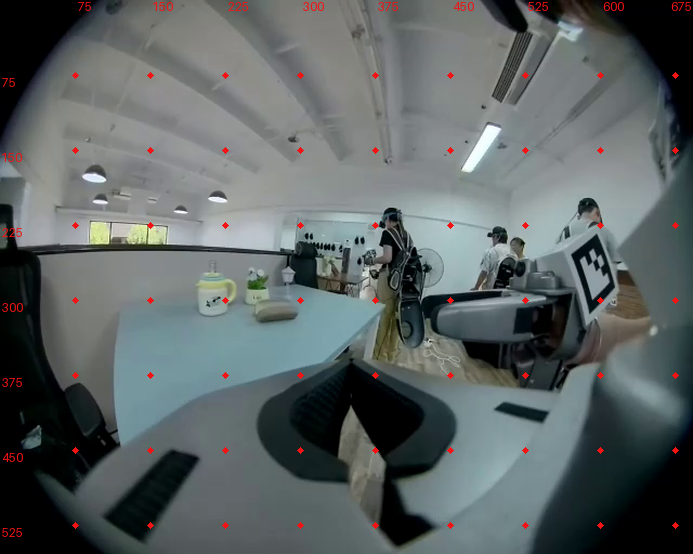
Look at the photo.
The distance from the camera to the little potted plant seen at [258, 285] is 2.4 feet.
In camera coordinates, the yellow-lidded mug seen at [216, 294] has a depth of 1.7 feet.
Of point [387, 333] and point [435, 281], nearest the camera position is point [387, 333].
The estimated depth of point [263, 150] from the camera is 10.4 feet.
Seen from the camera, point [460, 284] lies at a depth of 10.0 feet.
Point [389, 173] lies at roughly 10.8 feet from the camera.
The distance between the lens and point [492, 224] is 9.1 feet.
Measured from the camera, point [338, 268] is 9.5 feet away.
